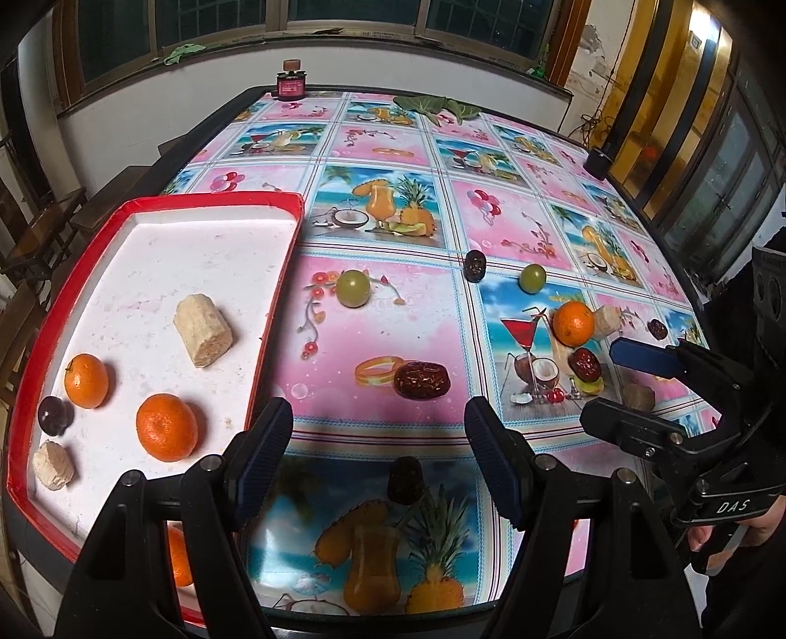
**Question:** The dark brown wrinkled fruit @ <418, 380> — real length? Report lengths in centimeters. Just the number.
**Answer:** 3.2

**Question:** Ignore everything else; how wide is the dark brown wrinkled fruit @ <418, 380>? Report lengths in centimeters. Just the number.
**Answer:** 2.1

